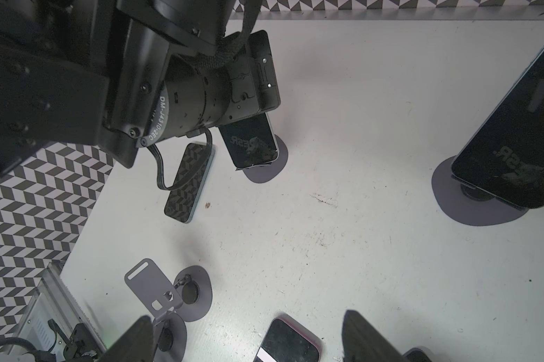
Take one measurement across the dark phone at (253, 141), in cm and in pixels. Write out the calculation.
Real size ≈ 7.0 cm
Opposite edges: (228, 150), (274, 135)
Apparent size = √((274 - 228)² + (150 - 135)²) = 48 px
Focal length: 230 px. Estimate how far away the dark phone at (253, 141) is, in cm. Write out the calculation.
Distance = focal length × real size / apparent size = 230 × 7.0 / 48 = 33.5 cm
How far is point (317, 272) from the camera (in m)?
0.319
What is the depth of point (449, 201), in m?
0.275
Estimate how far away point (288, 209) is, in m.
0.361
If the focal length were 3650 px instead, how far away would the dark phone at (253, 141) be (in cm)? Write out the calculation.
Distance = focal length × real size / apparent size = 3650 × 7.0 / 48 = 532.3 cm
